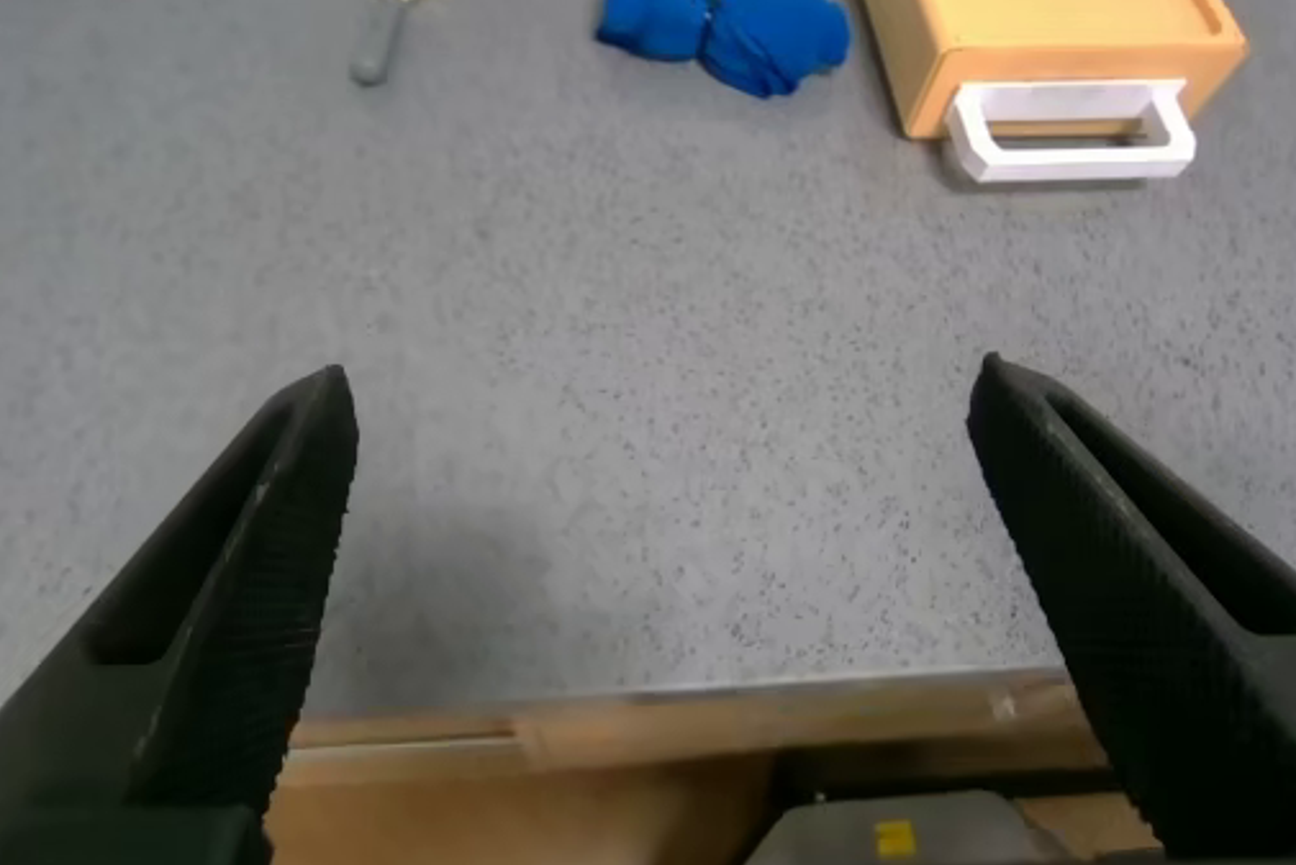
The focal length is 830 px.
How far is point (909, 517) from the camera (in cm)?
44.8
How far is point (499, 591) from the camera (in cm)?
42.4
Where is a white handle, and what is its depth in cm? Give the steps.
Position in the image: (1130, 98)
Edge pixels: (950, 133), (1189, 129)
Span in pixels = √((1189 - 950)² + (133 - 129)²) = 239 px
True span ≈ 15.3 cm
Distance = focal length × true span / span in pixels = 830 × 15.3 / 239 = 53.1 cm
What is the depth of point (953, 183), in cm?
55.6
